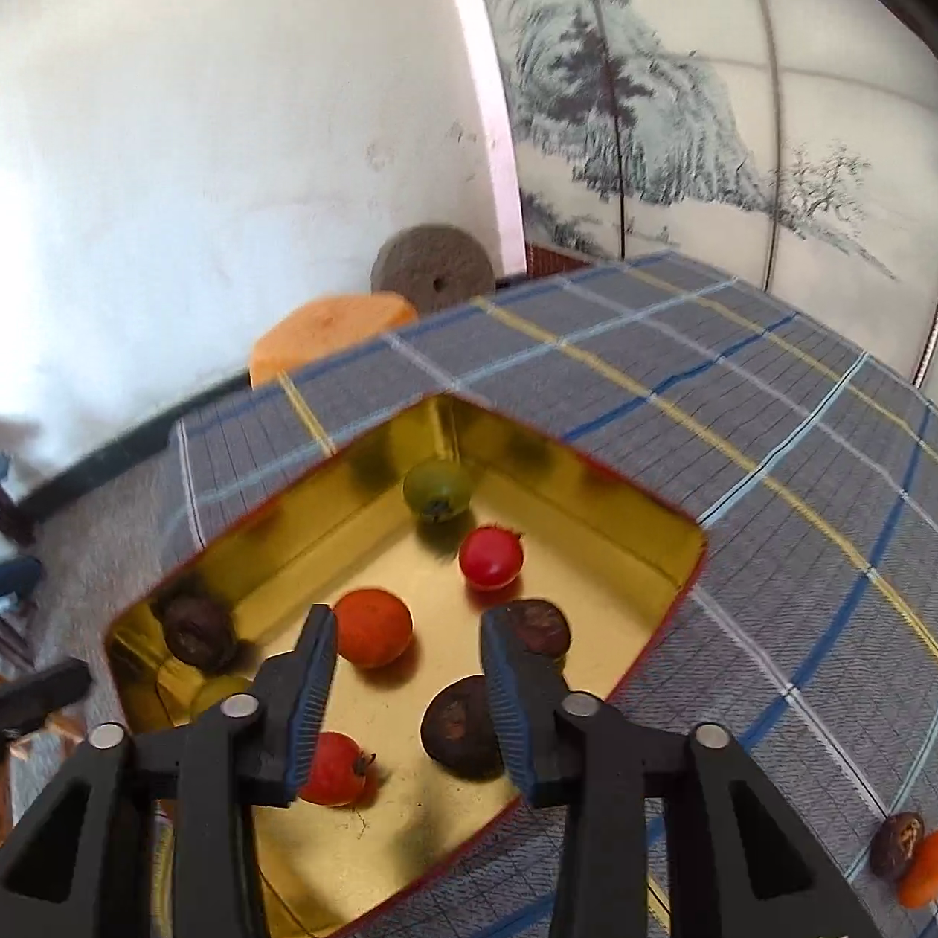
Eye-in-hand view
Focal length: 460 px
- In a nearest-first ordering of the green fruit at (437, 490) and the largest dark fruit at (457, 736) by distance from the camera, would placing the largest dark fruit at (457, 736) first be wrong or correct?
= correct
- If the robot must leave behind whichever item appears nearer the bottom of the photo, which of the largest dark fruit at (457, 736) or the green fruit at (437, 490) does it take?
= the green fruit
